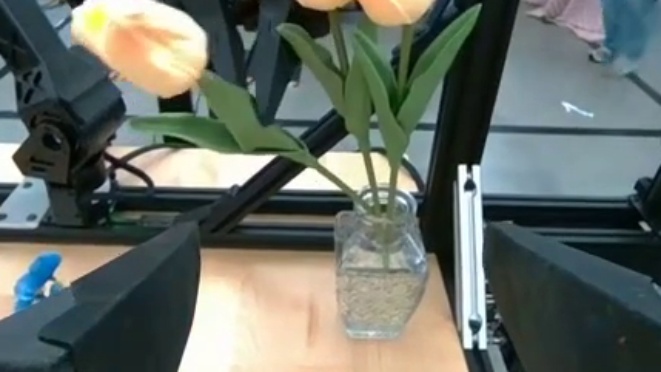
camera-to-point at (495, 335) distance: 43cm
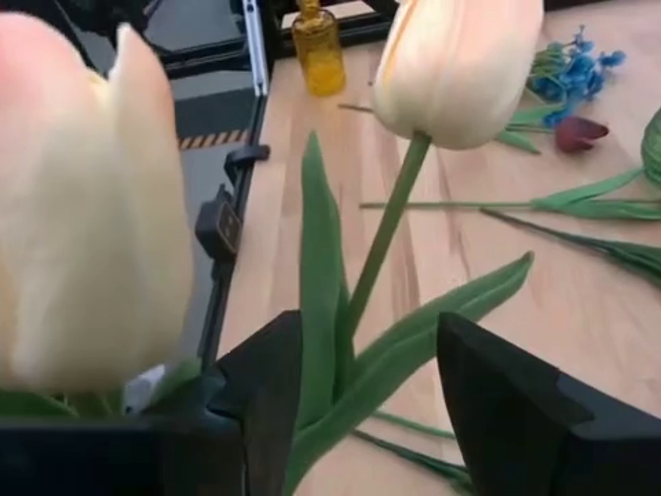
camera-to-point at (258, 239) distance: 49cm
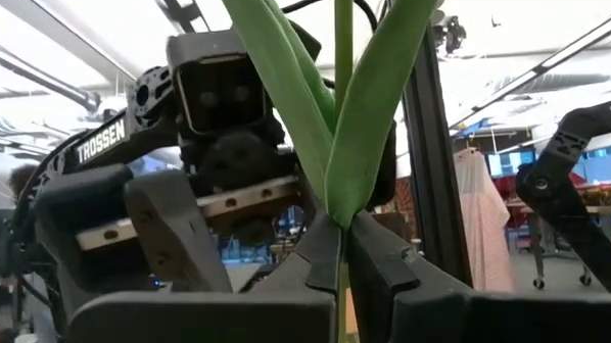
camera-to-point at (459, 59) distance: 374cm
